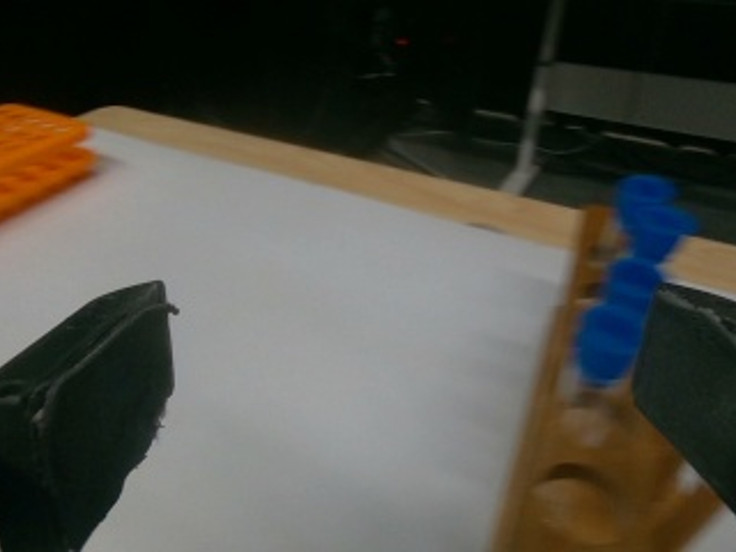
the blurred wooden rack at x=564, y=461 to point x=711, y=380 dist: 8.3 cm.
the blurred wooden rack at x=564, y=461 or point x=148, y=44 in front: The blurred wooden rack at x=564, y=461.
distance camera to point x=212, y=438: 24.8 cm.
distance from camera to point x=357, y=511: 22.0 cm.
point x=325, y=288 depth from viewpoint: 33.8 cm.
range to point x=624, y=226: 19.0 cm.
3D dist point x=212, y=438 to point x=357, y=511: 8.2 cm.
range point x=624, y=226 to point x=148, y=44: 163.8 cm.
